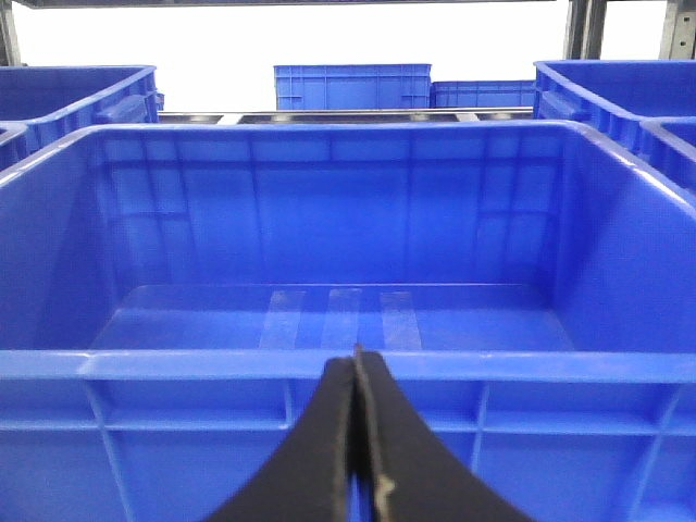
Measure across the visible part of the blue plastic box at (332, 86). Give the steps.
Actual size ≈ 36.9 cm
Opposite edges: (276, 87), (430, 86)
Size in pixels = √((430 − 276)² + (87 − 86)²) = 154 px
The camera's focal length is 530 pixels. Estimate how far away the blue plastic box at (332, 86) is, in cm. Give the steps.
Distance = focal length × actual size ÷ size in pixels = 530 × 36.9 ÷ 154 = 127.0 cm
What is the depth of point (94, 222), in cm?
44.5
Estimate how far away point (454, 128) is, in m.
0.436
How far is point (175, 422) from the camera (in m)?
0.191
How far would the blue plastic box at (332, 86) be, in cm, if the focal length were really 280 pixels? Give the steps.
Distance = focal length × actual size ÷ size in pixels = 280 × 36.9 ÷ 154 = 67.1 cm
